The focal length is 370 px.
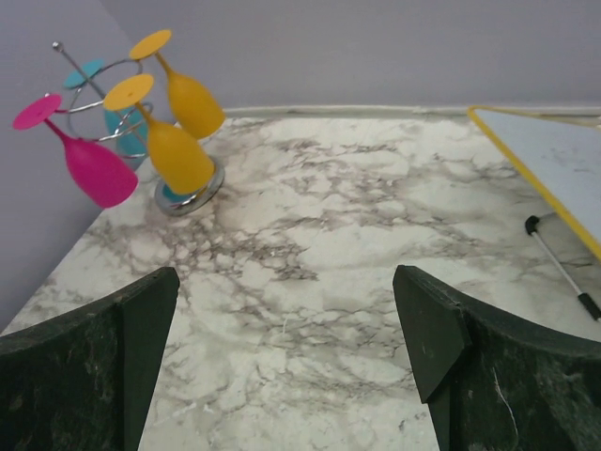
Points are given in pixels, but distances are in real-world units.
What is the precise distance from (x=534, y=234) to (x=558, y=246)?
2.7cm

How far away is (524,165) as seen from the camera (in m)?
0.328

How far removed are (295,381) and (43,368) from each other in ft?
1.285

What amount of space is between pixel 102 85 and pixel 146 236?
373mm

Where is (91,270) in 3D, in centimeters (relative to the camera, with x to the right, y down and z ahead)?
(-39.3, 8.0, 68.5)

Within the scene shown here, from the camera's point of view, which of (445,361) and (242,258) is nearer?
(445,361)

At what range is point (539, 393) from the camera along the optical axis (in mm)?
62

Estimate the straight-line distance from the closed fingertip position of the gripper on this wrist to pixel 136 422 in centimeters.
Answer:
7.1

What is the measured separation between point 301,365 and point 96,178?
420 millimetres

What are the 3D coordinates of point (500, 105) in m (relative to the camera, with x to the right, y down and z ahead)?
(0.313, -0.191, 0.577)

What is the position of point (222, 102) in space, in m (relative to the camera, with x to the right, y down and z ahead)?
(-0.191, -0.296, 0.879)

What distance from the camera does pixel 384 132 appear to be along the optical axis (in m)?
0.629

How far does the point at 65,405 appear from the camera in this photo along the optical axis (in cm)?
7.7

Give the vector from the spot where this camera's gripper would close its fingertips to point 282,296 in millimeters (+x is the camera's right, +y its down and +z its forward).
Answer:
(-21, 76, 355)

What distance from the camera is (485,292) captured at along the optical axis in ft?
1.356

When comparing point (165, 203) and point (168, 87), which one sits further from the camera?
point (165, 203)

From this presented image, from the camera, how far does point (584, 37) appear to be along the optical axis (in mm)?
463

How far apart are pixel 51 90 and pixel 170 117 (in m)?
0.280

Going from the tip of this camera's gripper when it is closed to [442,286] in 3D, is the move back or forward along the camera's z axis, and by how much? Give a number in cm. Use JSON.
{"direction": "back", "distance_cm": 3.4}

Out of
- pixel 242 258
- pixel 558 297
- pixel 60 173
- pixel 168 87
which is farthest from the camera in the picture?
pixel 60 173

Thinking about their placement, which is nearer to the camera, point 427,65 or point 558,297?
point 558,297

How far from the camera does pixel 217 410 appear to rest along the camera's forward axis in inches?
17.36

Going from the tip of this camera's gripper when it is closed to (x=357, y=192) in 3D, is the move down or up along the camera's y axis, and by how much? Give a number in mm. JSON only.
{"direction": "up", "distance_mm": 72}

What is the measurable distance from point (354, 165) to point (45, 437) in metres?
0.571

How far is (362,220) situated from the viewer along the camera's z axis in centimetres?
53.5

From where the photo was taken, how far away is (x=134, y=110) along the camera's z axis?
0.635 meters

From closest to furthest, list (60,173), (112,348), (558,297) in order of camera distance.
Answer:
(112,348) → (558,297) → (60,173)
